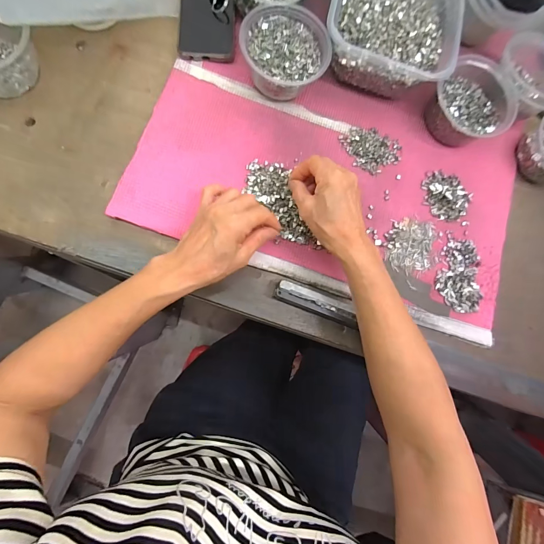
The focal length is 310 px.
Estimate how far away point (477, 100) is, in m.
0.416
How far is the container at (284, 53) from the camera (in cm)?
41.6
